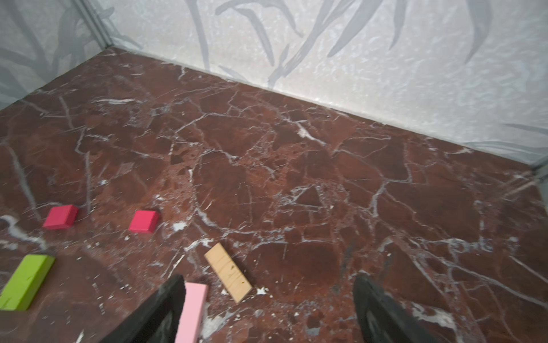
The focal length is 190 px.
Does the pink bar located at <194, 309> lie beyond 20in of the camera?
Nope.
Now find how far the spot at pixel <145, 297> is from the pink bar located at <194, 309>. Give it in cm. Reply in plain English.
In the real scene, the pink bar located at <194, 309> and the spot at pixel <145, 297> are separated by 7.4cm, point to point.
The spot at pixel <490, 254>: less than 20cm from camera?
Nope.
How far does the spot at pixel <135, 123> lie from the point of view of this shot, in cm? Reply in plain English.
The estimated depth of the spot at pixel <135, 123> from the camera is 43.1cm.
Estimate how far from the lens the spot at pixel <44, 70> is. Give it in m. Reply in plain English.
From the lens, the spot at pixel <44, 70> is about 0.553m away.
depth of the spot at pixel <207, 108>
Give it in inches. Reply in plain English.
Relative to the camera, the spot at pixel <207, 108> sits at a depth of 18.1in.
